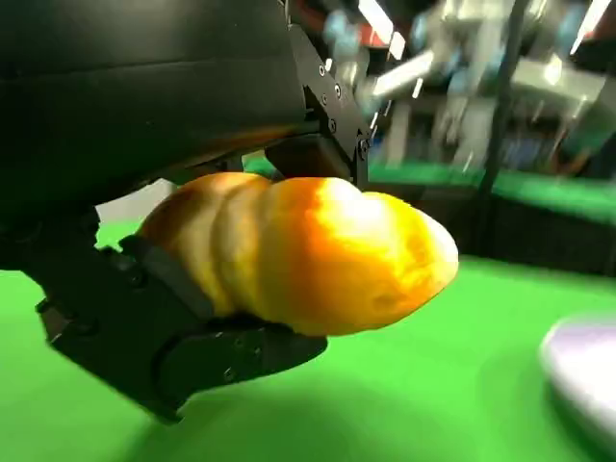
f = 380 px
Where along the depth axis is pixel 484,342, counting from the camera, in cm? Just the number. 24.6
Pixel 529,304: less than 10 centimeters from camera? no
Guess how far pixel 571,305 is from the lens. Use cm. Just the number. 33.2
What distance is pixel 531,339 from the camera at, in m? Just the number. 0.255
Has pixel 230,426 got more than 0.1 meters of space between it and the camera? yes
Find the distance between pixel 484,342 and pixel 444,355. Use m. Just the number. 0.040
